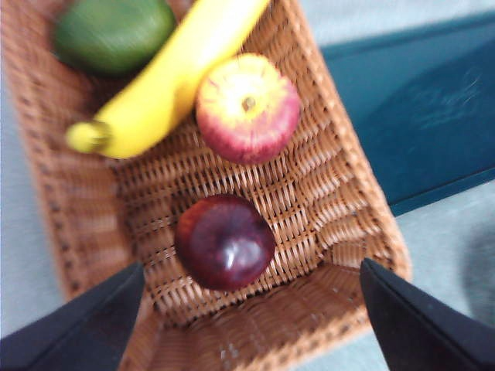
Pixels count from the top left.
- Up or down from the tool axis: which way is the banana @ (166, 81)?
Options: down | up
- up
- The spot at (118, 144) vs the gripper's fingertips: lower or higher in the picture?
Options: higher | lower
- higher
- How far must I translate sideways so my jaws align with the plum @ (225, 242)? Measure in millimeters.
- Left: 17 mm.
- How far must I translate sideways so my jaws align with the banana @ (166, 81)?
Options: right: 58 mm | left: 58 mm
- left: 58 mm
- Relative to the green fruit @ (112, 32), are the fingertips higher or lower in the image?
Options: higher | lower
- lower
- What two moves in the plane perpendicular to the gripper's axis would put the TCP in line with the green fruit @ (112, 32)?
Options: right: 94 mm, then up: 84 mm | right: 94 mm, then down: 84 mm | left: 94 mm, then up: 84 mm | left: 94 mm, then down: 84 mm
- left: 94 mm, then up: 84 mm
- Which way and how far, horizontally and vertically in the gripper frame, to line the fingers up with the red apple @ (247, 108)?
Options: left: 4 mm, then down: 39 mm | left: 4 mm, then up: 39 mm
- left: 4 mm, then up: 39 mm
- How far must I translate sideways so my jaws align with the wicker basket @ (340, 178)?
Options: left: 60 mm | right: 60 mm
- right: 60 mm
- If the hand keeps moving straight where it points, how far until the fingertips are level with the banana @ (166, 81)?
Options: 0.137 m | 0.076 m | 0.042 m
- 0.137 m
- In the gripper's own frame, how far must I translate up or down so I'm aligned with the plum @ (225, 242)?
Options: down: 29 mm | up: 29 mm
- down: 29 mm
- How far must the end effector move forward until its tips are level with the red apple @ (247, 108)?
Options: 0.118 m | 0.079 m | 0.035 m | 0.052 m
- 0.118 m
